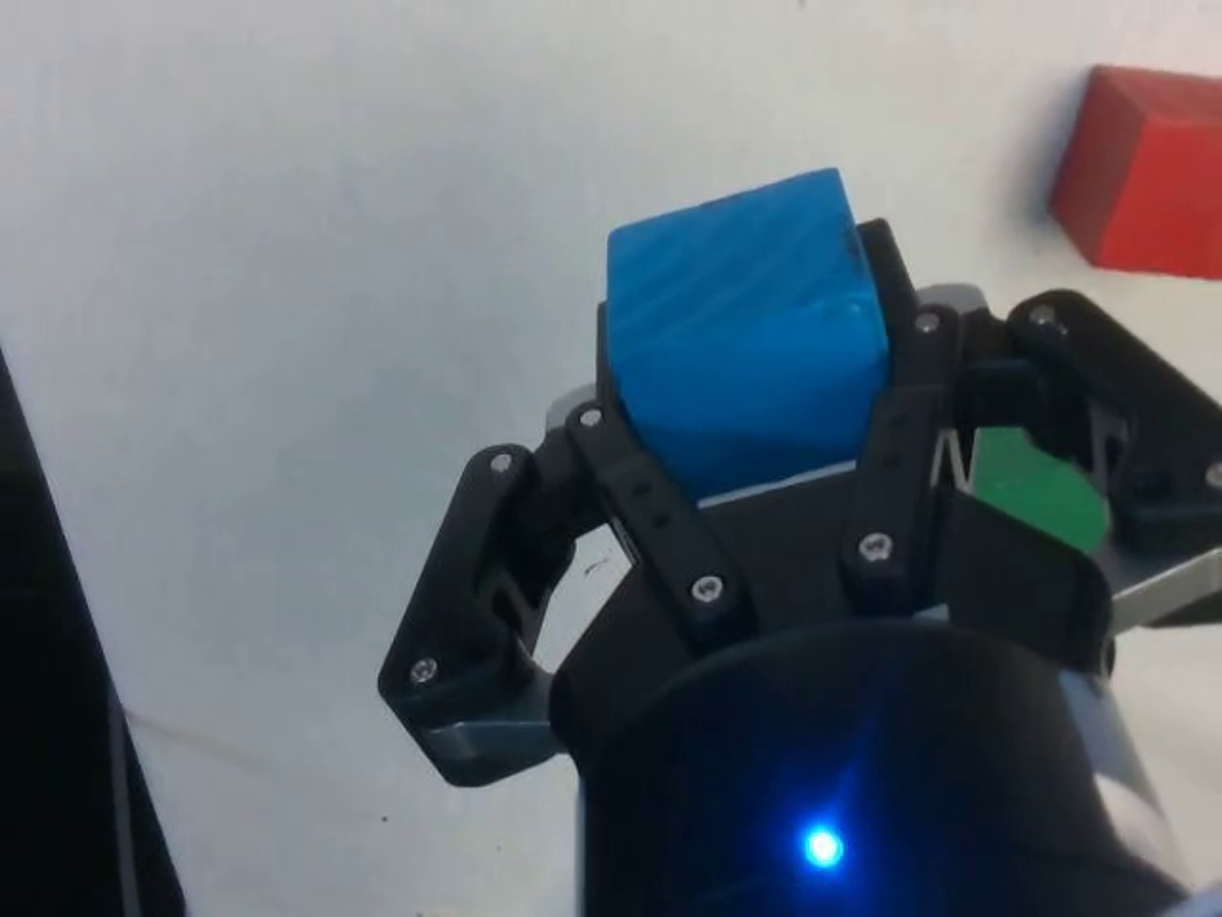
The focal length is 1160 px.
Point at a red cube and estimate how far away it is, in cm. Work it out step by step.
Pixel: (1142, 172)
Edge pixels: (1132, 272), (1152, 70)
Size in the image = √((1152 - 1132)² + (272 - 70)²) = 203 px
Actual size ≈ 6.5 cm
Distance = focal length × actual size / size in the image = 1160 × 6.5 / 203 = 37.1 cm
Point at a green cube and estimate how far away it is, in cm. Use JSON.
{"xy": [1039, 488], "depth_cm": 42.4}
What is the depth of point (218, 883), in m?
0.67
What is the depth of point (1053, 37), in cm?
37.8
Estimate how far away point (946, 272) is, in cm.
42.7
